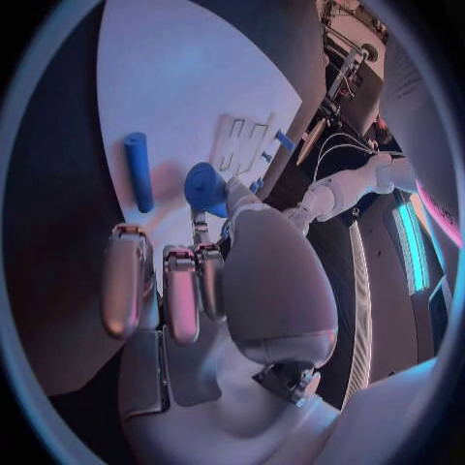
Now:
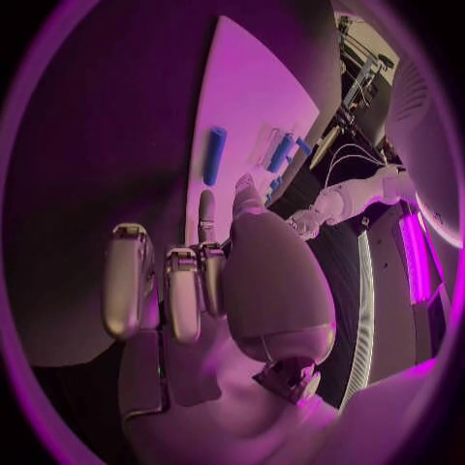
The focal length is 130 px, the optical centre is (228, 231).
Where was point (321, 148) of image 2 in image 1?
[307, 143]
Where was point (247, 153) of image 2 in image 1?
[204, 157]
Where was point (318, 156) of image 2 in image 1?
[304, 151]
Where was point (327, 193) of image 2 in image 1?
[316, 188]
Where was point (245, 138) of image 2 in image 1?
[195, 137]
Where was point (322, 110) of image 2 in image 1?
[305, 99]
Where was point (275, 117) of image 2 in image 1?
[239, 106]
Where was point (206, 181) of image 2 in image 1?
[139, 207]
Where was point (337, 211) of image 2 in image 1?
[328, 206]
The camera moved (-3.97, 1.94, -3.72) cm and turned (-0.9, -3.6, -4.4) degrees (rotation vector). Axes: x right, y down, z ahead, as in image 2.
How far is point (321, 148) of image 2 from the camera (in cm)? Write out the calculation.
In image 1: (307, 143)
Lens distortion: too large to triangulate
Depth ≈ 136.4 cm
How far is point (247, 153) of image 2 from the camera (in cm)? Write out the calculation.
In image 1: (204, 157)
Lens distortion: too large to triangulate
Depth ≈ 17.2 cm
